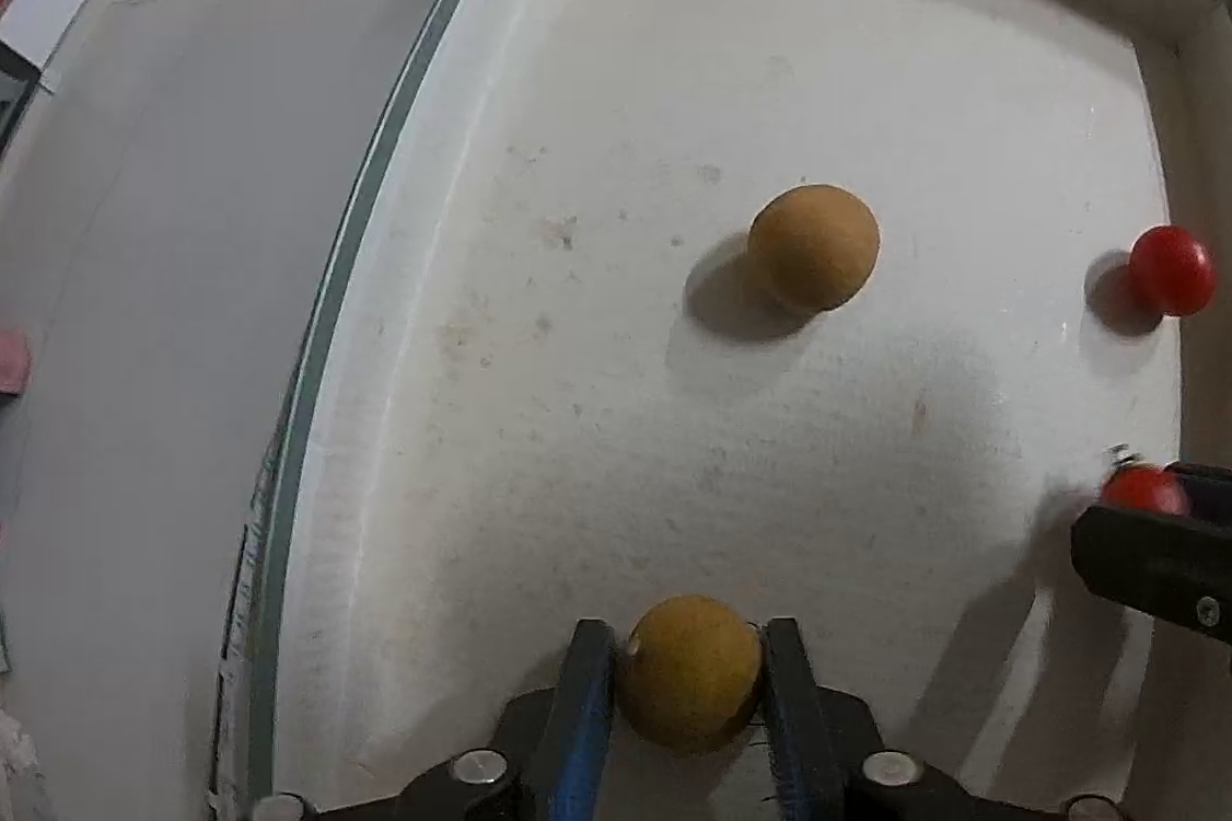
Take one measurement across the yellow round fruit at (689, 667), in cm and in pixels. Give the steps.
Real span: about 2.8 cm
Endpoints: (679, 755), (699, 594)
Span in the image = sqrt((699 - 679)^2 + (755 - 594)^2) = 162 px
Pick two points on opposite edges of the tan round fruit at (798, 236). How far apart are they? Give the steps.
Real span: about 2.4 cm
Endpoints: (766, 204), (856, 294)
Span in the image = sqrt((856 - 766)^2 + (294 - 204)^2) = 127 px
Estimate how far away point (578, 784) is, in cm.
8.3
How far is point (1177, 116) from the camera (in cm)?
14.7
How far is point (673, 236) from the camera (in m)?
0.138
